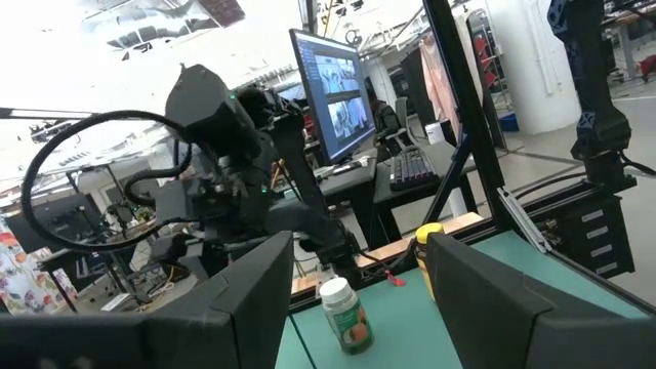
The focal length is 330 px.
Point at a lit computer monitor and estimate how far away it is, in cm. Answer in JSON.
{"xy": [330, 92], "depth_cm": 112.5}
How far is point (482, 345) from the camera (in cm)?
7.4
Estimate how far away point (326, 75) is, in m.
1.129
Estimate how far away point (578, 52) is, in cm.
63.0
